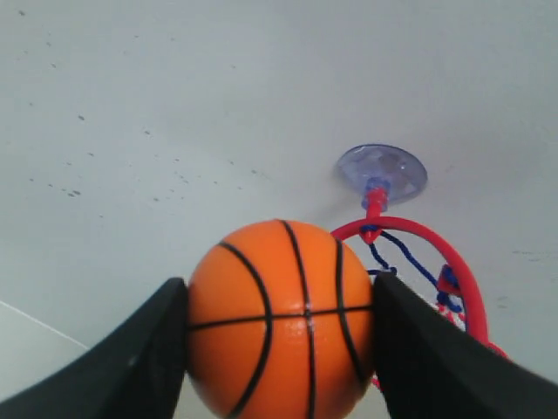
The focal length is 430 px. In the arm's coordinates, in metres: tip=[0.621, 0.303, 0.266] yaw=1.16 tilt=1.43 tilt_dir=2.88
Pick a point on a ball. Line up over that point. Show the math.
Ball: at (279, 319)
Spot straight below the gripper: (275, 306)
Error right in the image ≈ 0.012 m
Error up in the image ≈ -0.019 m
Image right, in the arm's axes = (cos(yaw), sin(yaw)) = (cos(1.16), sin(1.16)) = (0.399, 0.917)
Image up, in the arm's axes = (-sin(yaw), cos(yaw)) = (-0.917, 0.399)
Move = error right · image right + error up · image up = 0.012 · (0.399, 0.917) + (-0.019) · (-0.917, 0.399) = (0.022, 0.003) m
Target = tip + move = (0.621, 0.303) + (0.022, 0.003) = (0.643, 0.306) m
Distance to move = √(0.022² + 0.003²) = 0.022 m
Lined up before the move (within 0.02 m)? 0.022 ≥ 0.02, so no
